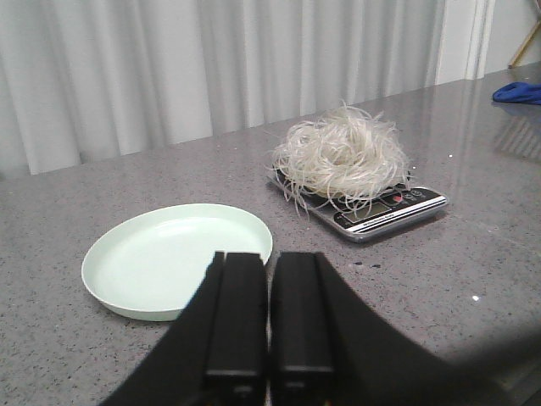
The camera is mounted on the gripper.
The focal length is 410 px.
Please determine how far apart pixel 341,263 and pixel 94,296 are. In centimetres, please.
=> 22.9 cm
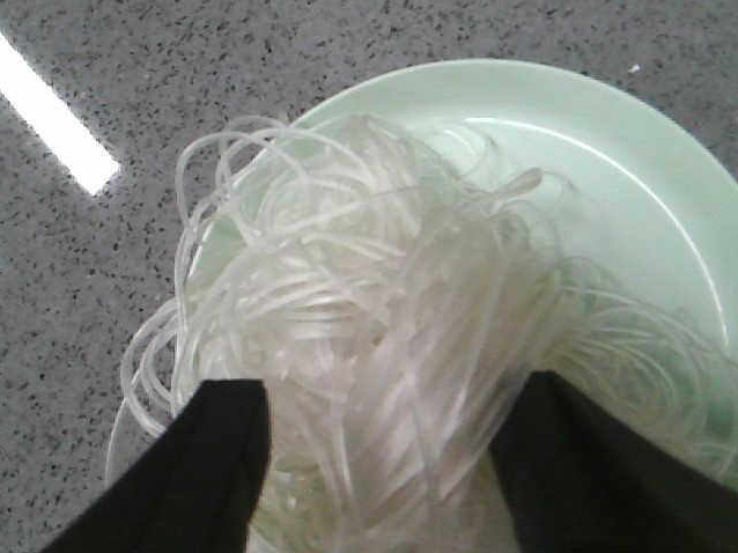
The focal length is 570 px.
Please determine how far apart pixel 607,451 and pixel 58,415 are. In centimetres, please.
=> 19.7 cm
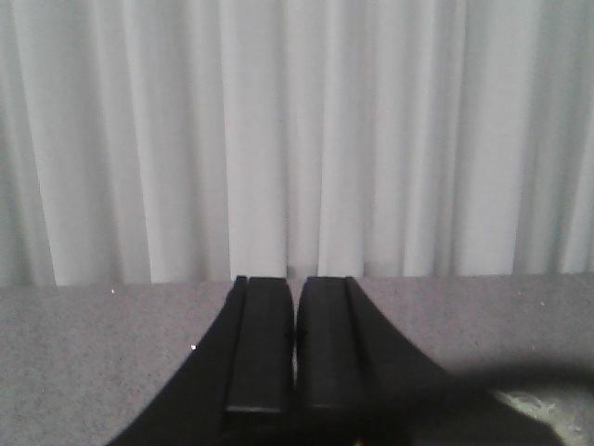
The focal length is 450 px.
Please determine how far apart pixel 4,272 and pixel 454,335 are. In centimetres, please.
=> 71.7 cm
